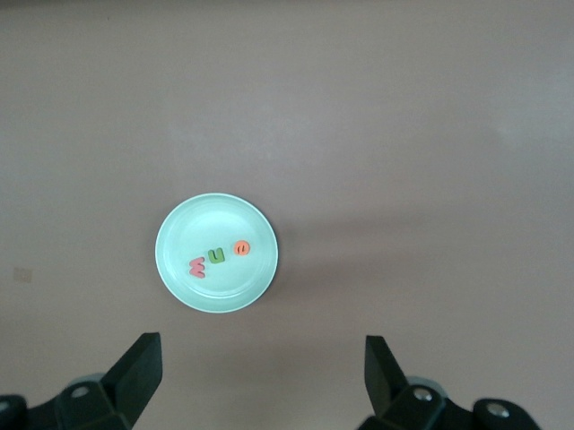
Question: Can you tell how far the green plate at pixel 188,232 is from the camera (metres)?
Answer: 0.577 m

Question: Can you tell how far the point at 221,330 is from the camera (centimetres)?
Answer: 59.7 cm

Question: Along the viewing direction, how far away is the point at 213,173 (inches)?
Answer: 22.5 in

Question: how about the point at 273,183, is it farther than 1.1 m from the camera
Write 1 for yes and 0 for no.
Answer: 0

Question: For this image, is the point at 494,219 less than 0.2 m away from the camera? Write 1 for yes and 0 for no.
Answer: 0

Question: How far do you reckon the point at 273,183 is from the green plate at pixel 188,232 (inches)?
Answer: 6.4 in

